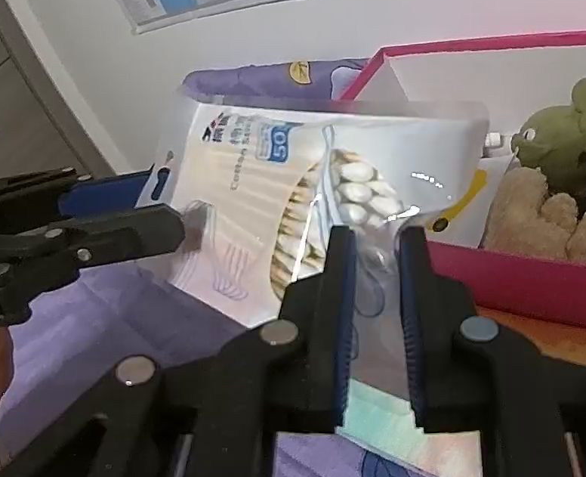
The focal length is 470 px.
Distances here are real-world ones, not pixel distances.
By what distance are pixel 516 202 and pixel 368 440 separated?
13.4cm

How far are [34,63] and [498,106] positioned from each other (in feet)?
4.653

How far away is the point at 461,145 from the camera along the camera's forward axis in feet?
0.449

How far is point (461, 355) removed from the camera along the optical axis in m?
0.077

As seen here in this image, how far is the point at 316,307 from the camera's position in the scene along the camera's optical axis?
94 millimetres

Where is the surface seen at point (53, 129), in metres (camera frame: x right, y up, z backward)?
(-0.792, 0.304, -1.365)

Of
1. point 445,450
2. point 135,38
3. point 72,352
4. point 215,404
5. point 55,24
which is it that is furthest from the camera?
point 55,24

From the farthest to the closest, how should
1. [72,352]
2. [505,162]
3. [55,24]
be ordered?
[55,24] → [72,352] → [505,162]

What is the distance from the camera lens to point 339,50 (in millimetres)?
478

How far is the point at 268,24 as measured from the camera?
0.521 meters

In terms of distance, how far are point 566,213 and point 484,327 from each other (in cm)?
14.6

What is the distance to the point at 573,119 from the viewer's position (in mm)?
249

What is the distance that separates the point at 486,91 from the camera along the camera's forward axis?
1.075 ft

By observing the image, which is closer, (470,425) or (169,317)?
(470,425)

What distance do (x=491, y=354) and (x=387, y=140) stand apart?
8.9 cm

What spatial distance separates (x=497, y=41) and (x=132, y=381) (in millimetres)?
314

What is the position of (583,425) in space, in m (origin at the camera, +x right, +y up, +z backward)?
(0.045, -0.034, -0.063)

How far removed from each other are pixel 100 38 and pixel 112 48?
0.047 m

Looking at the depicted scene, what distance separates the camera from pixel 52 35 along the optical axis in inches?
46.56

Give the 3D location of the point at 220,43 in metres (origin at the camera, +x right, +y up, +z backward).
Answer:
(-0.110, 0.270, -0.622)

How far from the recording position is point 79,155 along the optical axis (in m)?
1.443

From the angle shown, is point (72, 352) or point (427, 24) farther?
point (72, 352)

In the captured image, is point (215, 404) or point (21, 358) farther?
point (21, 358)
